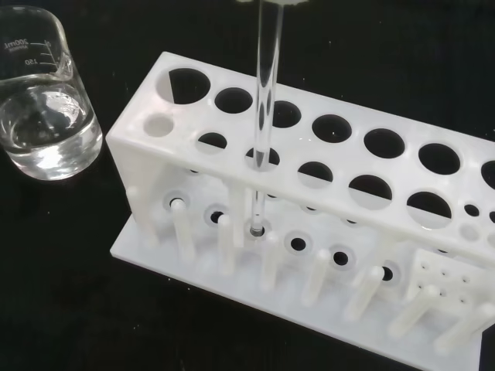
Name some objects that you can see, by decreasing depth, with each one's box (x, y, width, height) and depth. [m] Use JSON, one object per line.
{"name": "white test tube rack", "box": [107, 53, 388, 318], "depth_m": 0.314}
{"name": "glass beaker", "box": [0, 6, 102, 174], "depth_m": 0.300}

